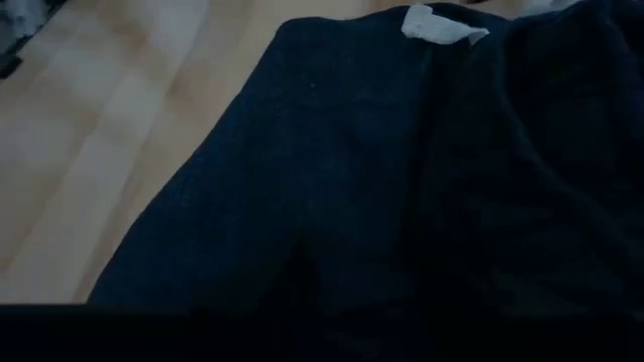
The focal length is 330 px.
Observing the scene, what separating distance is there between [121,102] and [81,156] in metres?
0.045

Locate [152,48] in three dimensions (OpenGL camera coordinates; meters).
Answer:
(-0.130, 0.102, -0.246)

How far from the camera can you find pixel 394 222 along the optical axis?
11.1cm

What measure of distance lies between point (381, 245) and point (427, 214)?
19mm

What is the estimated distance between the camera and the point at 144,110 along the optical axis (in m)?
0.204

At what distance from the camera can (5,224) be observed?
0.574ft

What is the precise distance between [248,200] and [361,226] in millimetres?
43

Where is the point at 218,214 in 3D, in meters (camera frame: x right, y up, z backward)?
(-0.038, -0.012, -0.119)

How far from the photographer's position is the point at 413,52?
170mm

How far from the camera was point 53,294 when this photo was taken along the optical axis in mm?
141

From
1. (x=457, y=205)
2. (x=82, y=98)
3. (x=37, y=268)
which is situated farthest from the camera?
(x=82, y=98)

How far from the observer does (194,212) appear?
120mm

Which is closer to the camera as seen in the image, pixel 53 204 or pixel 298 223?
pixel 298 223

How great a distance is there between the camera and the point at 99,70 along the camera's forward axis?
247 mm

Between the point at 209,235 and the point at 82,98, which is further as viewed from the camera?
the point at 82,98

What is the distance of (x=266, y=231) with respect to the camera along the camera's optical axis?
11.1cm

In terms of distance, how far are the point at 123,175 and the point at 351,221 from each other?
0.442ft
